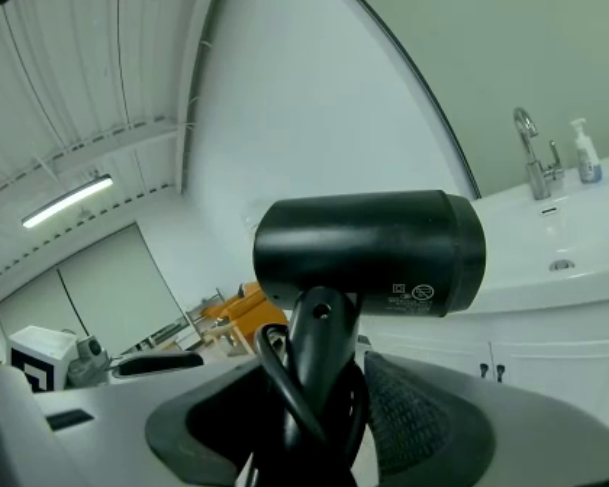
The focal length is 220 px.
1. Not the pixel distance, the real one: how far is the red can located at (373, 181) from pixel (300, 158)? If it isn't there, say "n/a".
n/a
2. Give me the depth of pixel (447, 184).
2.2 feet
3. depth check: pixel (386, 118) vs the hair dryer located at (367, 252), which is farther
If it isn't there, say "n/a".
pixel (386, 118)
